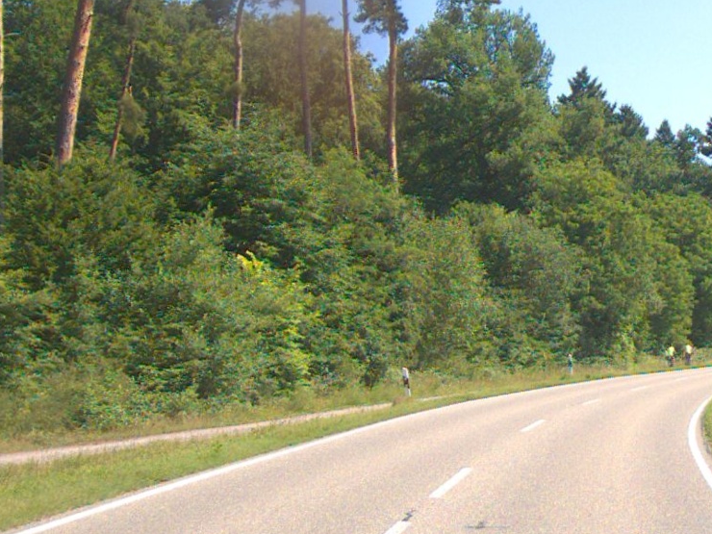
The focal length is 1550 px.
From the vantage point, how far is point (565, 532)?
41.8ft

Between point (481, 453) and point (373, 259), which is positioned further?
point (373, 259)

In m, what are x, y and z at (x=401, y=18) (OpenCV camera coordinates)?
(2.21, -11.09, 73.97)

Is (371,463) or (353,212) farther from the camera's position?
(353,212)

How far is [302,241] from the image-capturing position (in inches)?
2272

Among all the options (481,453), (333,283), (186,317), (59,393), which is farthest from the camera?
(333,283)

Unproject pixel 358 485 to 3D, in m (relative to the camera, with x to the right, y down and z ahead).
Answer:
(0.03, 2.31, 17.37)

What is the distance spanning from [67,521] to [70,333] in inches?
1236

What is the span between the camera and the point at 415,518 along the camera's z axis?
14.0 m

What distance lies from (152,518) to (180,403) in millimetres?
29087

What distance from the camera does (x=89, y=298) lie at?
45.8 meters

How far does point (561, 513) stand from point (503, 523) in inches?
41.2

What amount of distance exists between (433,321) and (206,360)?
71.2ft

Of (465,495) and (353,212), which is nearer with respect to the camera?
(465,495)

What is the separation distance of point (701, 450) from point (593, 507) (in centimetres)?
874

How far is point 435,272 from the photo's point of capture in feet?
233

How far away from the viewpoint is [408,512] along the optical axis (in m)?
14.5

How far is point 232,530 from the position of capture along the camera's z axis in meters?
13.1

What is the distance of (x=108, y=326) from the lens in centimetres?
4529

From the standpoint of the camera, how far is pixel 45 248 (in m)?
45.9

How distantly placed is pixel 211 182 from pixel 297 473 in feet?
129

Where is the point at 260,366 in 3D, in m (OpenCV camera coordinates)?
(-2.88, 2.89, 48.12)

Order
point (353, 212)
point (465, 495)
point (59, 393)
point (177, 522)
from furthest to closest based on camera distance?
1. point (353, 212)
2. point (59, 393)
3. point (465, 495)
4. point (177, 522)
